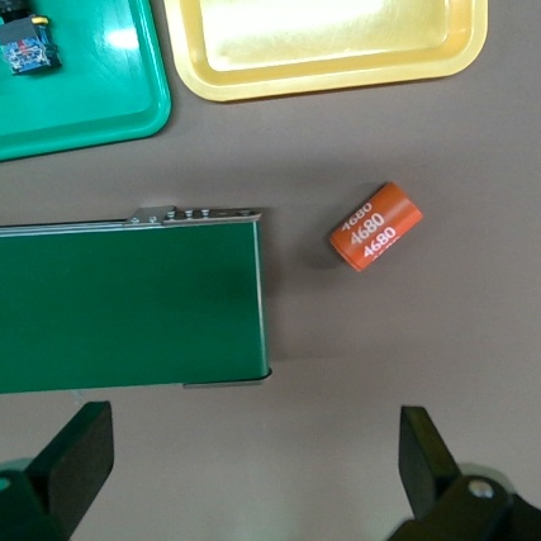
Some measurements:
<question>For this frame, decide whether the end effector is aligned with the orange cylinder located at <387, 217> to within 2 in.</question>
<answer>No</answer>
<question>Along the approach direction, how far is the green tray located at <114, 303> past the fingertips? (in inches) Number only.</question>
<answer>10.2</answer>
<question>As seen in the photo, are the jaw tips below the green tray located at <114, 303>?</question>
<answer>Yes</answer>
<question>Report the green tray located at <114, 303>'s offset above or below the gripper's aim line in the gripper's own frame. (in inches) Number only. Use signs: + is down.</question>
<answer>1.0</answer>
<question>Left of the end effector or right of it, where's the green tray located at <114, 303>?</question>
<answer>left</answer>
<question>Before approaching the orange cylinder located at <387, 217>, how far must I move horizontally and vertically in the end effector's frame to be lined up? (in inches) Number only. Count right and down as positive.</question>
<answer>[3.9, -1.8]</answer>
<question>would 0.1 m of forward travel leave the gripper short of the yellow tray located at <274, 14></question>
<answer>Yes</answer>
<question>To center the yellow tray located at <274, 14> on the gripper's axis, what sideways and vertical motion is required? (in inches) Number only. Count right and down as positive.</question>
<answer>[-0.1, -8.8]</answer>
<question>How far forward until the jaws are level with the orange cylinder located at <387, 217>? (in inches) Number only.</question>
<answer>11.4</answer>
